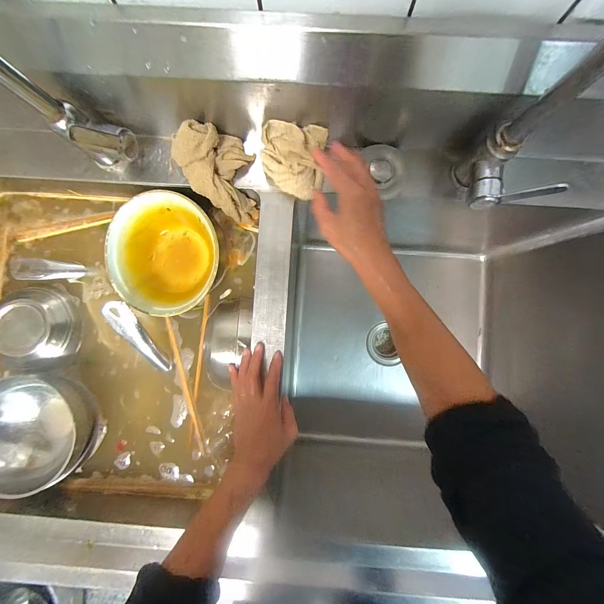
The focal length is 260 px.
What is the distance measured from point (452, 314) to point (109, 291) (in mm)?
785

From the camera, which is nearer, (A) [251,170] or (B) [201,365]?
(A) [251,170]

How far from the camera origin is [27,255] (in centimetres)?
45.6

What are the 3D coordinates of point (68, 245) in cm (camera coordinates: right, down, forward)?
(-42.3, -10.2, 47.7)

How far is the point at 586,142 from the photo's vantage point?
1.691ft

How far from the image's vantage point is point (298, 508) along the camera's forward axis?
0.435m

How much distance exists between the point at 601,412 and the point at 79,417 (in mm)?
905

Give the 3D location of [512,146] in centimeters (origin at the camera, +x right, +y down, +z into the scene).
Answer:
(24.9, -18.4, 31.1)

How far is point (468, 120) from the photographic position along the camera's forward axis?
1.233 feet

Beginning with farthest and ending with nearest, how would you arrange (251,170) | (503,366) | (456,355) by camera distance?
(503,366)
(251,170)
(456,355)

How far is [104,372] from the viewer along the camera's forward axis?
459 millimetres

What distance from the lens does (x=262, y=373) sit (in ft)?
1.256

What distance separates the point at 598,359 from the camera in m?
0.516

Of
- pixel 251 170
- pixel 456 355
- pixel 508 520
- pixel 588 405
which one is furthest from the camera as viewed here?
pixel 588 405

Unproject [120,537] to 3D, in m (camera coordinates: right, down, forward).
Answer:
(-0.265, 0.343, 0.383)

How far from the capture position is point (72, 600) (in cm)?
101.1

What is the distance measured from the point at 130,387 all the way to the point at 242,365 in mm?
237

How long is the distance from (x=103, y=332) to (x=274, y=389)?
0.336m

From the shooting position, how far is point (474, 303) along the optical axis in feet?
2.265

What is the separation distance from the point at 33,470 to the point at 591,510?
92.0cm

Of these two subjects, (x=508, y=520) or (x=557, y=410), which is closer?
(x=508, y=520)

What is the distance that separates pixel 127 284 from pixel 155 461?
30.8cm
